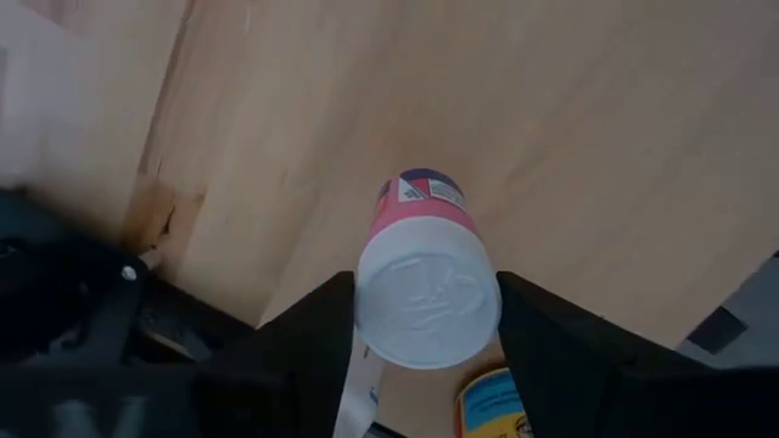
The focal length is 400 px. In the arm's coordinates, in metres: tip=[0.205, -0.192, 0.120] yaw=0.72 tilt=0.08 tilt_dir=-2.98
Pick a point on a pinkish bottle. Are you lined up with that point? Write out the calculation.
Pinkish bottle: at (426, 292)
Where the gripper would land: (428, 291)
Error right in the image ≈ 0.000 m
Error up in the image ≈ 0.007 m
Image right, in the arm's axes = (cos(yaw), sin(yaw)) = (cos(0.72), sin(0.72)) = (0.752, 0.659)
Image up, in the arm's axes = (-sin(yaw), cos(yaw)) = (-0.659, 0.752)
Move = error right × image right + error up × image up = 0.000 × (0.752, 0.659) + 0.007 × (-0.659, 0.752) = (-0.005, 0.005) m
Goal = tip + move = (0.205, -0.192) + (-0.005, 0.005) = (0.200, -0.187) m
Distance to move = √((-0.005)² + 0.005²) = 0.007 m
Lined up (within 0.02 m)? 0.007 < 0.02, so yes
